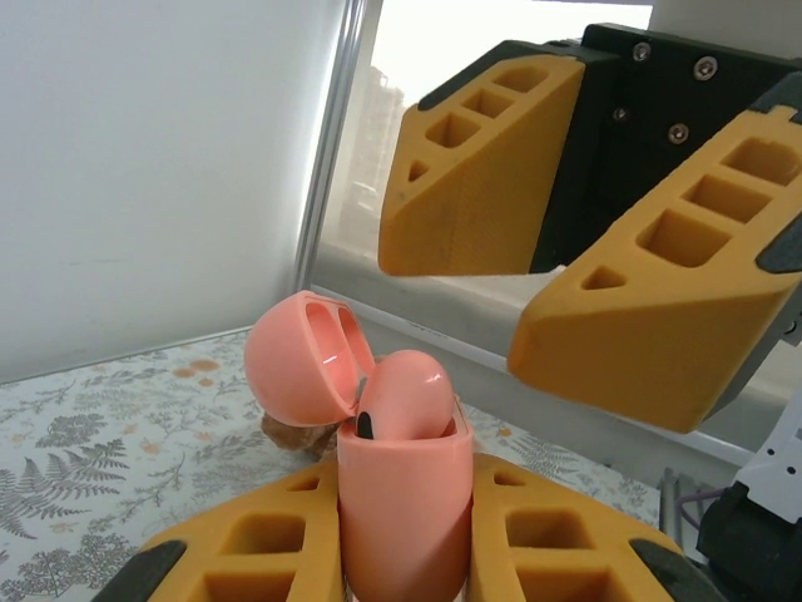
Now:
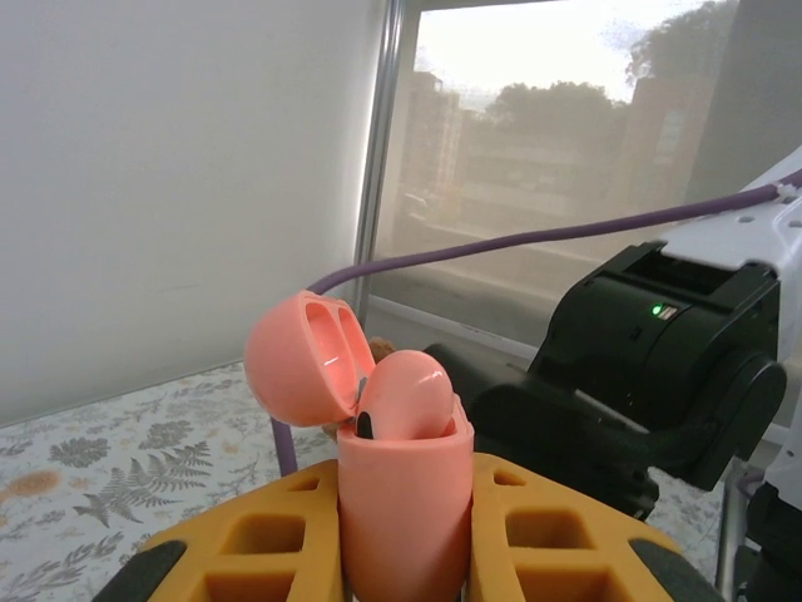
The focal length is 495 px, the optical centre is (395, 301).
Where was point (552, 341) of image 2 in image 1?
moved
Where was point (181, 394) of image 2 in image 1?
[93, 383]
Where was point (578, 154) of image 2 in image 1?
hidden
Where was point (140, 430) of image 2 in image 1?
[40, 424]
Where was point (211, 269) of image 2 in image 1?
[137, 242]
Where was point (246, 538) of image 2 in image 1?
on the gripper
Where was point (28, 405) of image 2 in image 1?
out of view
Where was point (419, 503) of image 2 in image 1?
moved
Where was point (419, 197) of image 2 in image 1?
[371, 185]
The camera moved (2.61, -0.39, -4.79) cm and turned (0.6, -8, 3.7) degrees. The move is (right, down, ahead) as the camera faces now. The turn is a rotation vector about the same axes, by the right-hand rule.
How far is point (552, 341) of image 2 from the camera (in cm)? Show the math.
Match in image 1: it moved, so can't triangulate
Estimated depth ≈ 22.7 cm
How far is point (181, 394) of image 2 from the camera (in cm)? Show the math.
Match in image 1: (93, 383)
Lens distortion: small
With the camera's turn undone = (93, 383) rotated by (-0.6, 8, -3.7) degrees = (186, 398)
Parallax in x = 186 − 181 = 5 px, too small to triangulate
Estimated depth ≈ 70.7 cm
